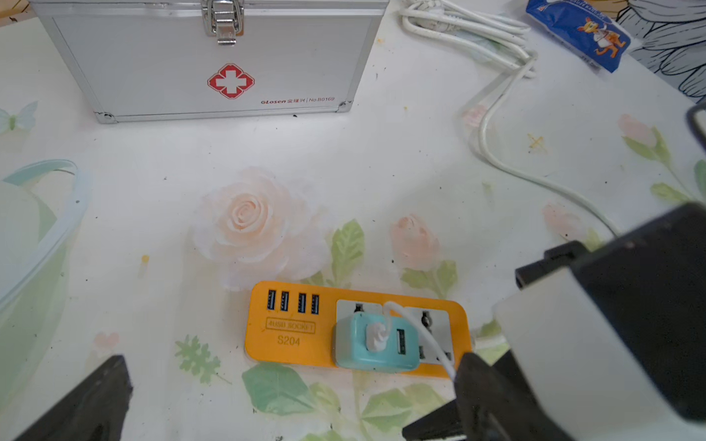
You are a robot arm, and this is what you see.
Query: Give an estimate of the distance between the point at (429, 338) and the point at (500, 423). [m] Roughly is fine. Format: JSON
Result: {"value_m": 0.14}
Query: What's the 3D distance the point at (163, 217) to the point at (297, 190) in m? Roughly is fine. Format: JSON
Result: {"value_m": 0.12}
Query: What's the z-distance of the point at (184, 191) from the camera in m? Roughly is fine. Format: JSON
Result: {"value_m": 0.28}
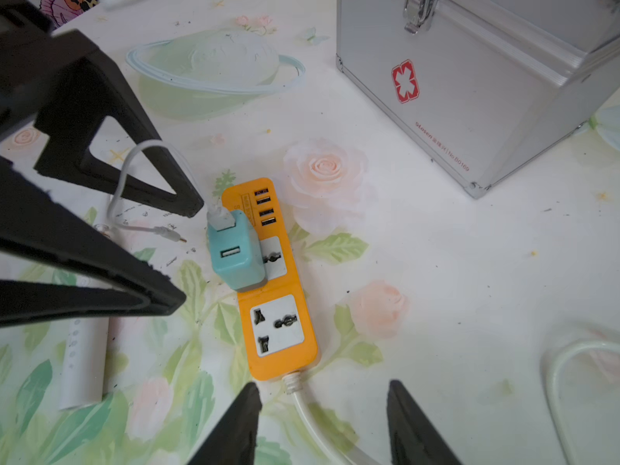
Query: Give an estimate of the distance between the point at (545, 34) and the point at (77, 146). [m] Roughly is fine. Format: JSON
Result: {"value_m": 0.28}
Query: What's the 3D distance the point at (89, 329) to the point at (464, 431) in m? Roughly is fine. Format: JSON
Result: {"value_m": 0.29}
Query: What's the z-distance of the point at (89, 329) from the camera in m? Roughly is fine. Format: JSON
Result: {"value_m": 0.21}
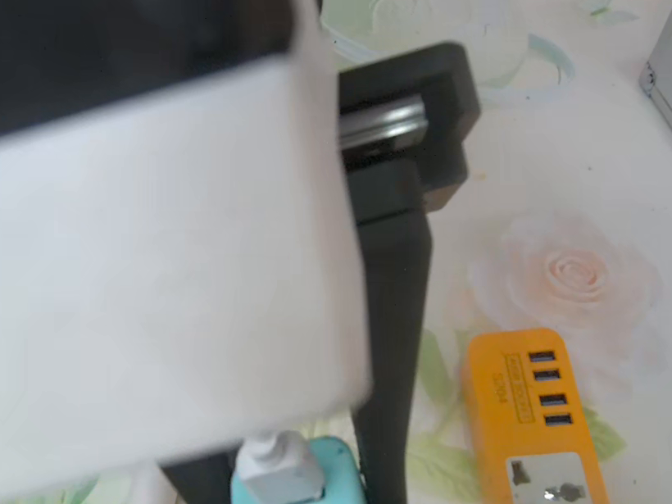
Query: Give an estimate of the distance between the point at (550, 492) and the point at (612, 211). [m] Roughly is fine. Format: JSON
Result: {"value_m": 0.19}
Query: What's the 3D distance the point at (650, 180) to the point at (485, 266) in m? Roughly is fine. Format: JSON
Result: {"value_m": 0.12}
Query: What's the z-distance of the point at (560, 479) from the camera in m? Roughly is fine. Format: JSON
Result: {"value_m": 0.25}
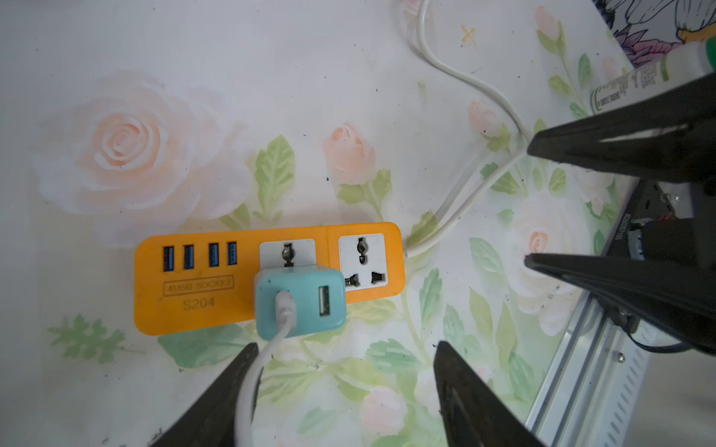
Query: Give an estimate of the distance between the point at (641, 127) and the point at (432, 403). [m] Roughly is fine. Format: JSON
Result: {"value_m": 0.22}
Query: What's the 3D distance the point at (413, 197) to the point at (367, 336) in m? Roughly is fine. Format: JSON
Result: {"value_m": 0.12}
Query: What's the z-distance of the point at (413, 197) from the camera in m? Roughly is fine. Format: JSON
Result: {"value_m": 0.23}
